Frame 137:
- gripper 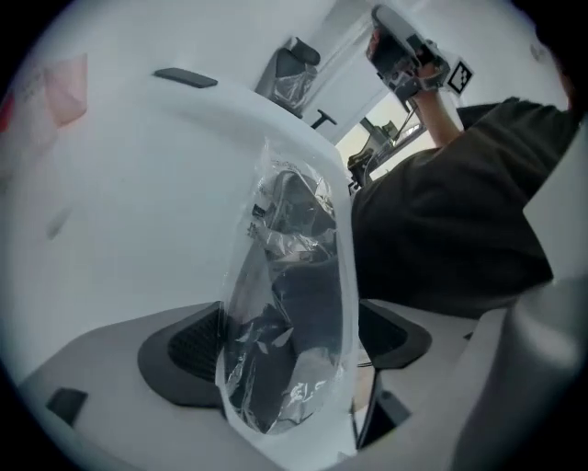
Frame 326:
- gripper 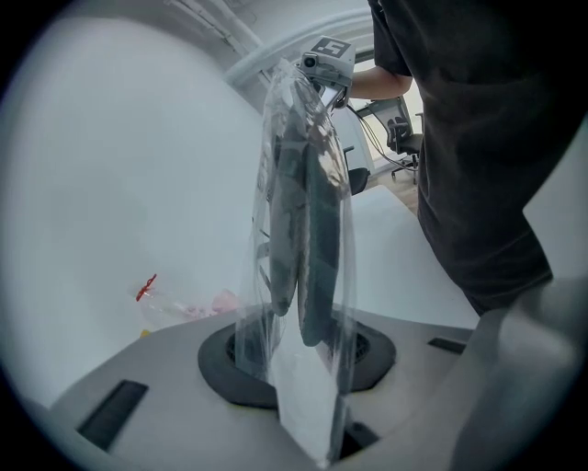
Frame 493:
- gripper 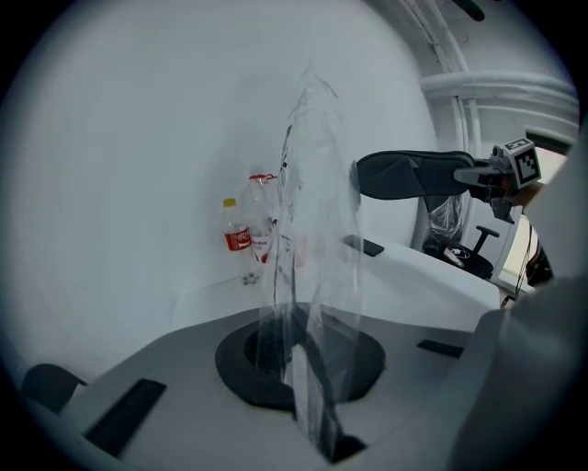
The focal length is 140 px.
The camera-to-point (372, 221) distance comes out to 65.8 cm.
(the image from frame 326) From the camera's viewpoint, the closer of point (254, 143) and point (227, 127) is point (227, 127).
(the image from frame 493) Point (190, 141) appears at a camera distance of 23.6 cm.
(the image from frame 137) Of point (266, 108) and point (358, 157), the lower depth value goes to point (266, 108).
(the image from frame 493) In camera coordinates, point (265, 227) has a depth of 36.6 cm.
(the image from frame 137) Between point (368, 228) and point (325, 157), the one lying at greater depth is point (325, 157).
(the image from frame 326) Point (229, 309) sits 34.7 cm from the camera.
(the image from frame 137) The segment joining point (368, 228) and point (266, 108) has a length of 39.6 cm.
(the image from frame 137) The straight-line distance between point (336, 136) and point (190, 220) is 233.2 cm.
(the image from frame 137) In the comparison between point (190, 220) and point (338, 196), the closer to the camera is point (190, 220).
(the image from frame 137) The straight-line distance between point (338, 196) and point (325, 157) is 14.1 cm.
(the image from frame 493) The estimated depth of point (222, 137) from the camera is 27.0 cm.
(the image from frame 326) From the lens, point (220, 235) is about 46.3 cm away.
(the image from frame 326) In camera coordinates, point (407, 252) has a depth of 25.8 cm.
